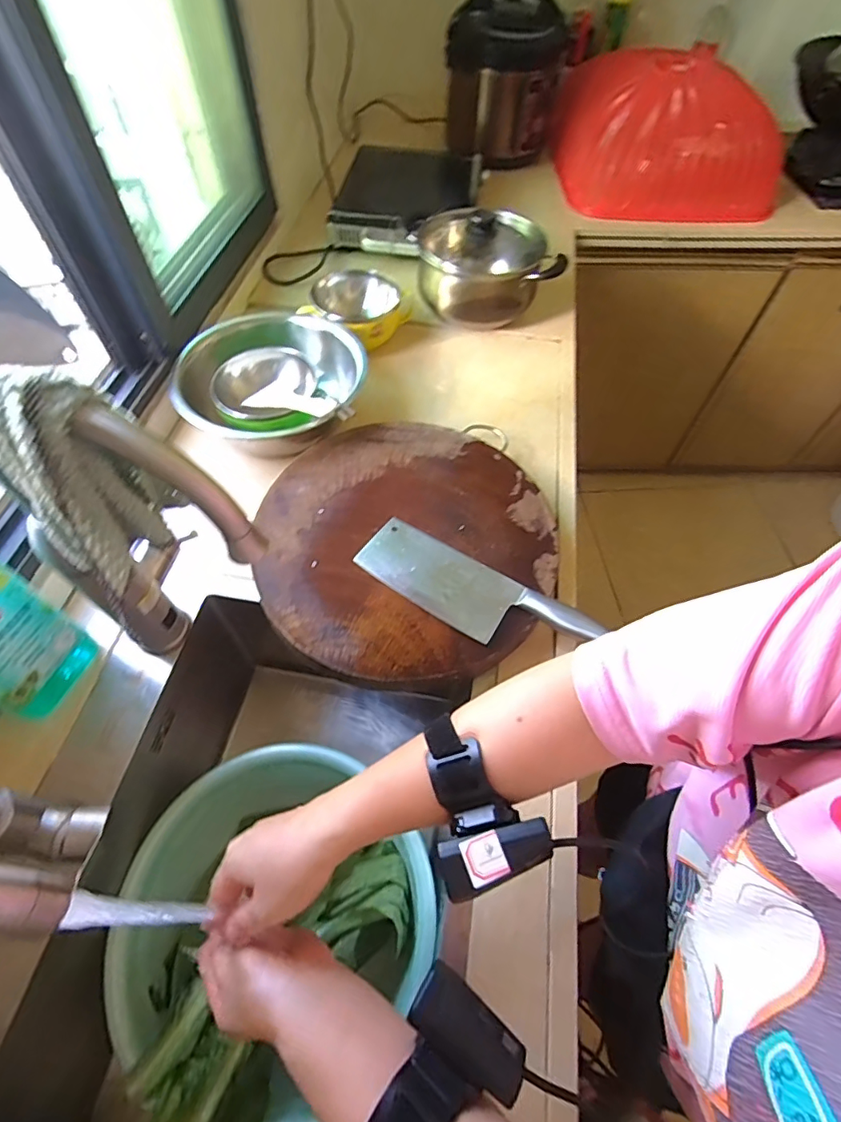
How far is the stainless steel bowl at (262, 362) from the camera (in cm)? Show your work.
Edge pixels: (170, 379), (366, 379)
Physical size: about 27.6 cm
Apparent size = 366 - 170 = 196 px
Focal length: about 510 px
Depth = focal length * physical size / apparent size = 510 * 27.6 / 196 = 71.8 cm
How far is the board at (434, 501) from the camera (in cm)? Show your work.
Edge pixels: (252, 566), (557, 566)
Physical size: about 37.1 cm
Apparent size = 557 - 252 = 305 px
Depth = focal length * physical size / apparent size = 510 * 37.1 / 305 = 62.0 cm
